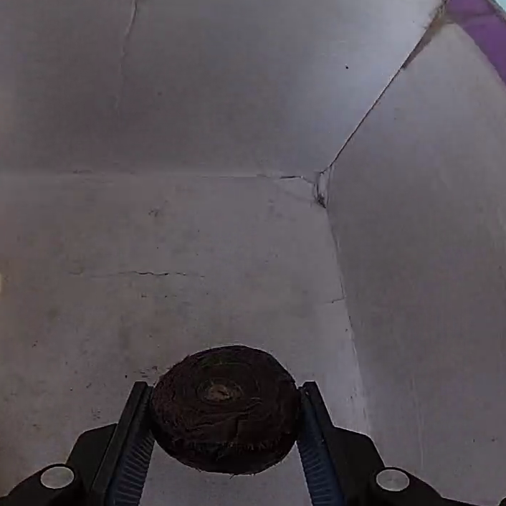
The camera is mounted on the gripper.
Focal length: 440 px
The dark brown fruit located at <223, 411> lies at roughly 0.10 metres from the camera.
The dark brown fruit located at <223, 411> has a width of 0.04 metres.
